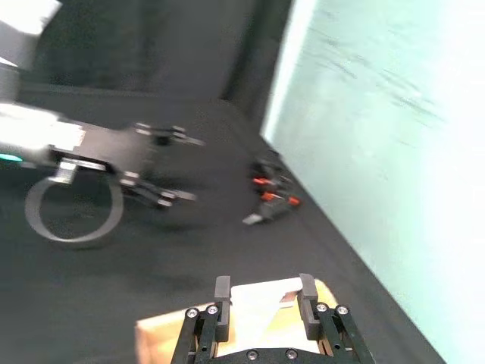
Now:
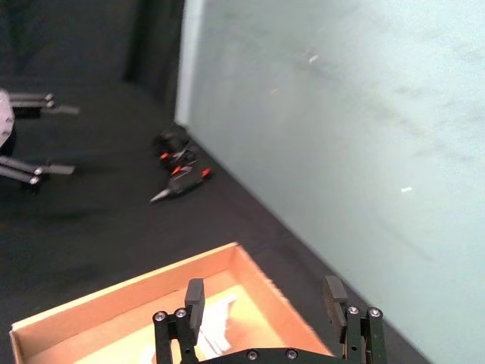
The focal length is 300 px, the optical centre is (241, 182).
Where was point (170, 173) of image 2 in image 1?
[260, 196]
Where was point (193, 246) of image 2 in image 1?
[278, 271]
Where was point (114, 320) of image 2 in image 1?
hidden
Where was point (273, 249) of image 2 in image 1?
[353, 287]
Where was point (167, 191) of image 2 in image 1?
[259, 216]
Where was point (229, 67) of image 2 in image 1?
[321, 92]
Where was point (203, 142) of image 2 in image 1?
[284, 159]
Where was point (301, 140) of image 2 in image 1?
[388, 174]
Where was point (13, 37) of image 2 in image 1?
[142, 59]
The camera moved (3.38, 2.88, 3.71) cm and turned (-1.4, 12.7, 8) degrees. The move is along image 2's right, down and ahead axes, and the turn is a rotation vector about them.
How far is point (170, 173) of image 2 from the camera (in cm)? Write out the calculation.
In image 1: (260, 196)
Lens distortion: small
Without the rotation = (260, 196) rotated by (1.4, -12.7, -8) degrees = (195, 191)
Disparity in x = 195 - 170 = 25 px
Pixels from centre = 195 - 241 = -46 px
Depth = (focal length * move right - pixels from centre * move ahead) / disparity = (300 * 3.38 - (-46) * 3.71) / 25 = (1014 - (-170.66)) / 25 = 1184.66 / 25 = 47.4 cm
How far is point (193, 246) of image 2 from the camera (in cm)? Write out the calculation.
In image 1: (278, 271)
Lens distortion: small
Without the rotation = (278, 271) rotated by (1.4, -12.7, -8) degrees = (223, 261)
Disparity in x = 223 - 193 = 30 px
Pixels from centre = 223 - 241 = -18 px
Depth = (focal length * move right - pixels from centre * move ahead) / disparity = (300 * 3.38 - (-18) * 3.71) / 30 = (1014 - (-66.78)) / 30 = 1080.78 / 30 = 36.0 cm
